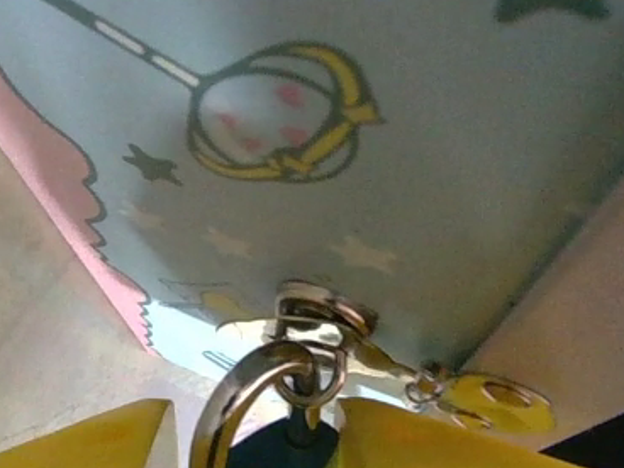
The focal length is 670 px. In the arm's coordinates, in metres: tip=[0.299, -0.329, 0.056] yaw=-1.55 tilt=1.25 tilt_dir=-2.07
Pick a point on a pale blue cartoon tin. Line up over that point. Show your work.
Pale blue cartoon tin: pixel (392, 24)
Where the gripper would land: (252, 432)
Gap right in the picture ~ 0.008 m
Gap up in the picture ~ 0.069 m
Picture right, in the arm's axes = (cos(yaw), sin(yaw)) = (cos(-1.55), sin(-1.55)) = (0.021, -1.000)
Picture up, in the arm's axes = (-sin(yaw), cos(yaw)) = (1.000, 0.021)
Move = gap right * picture right + gap up * picture up = 0.008 * (0.021, -1.000) + 0.069 * (1.000, 0.021) = (0.069, -0.007) m
Goal = tip + move = (0.299, -0.329) + (0.069, -0.007) = (0.368, -0.336) m
Distance to move = sqrt(0.069**2 + (-0.007)**2) = 0.069 m
Already lined up (within 0.02 m)? 0.069 >= 0.02, so no
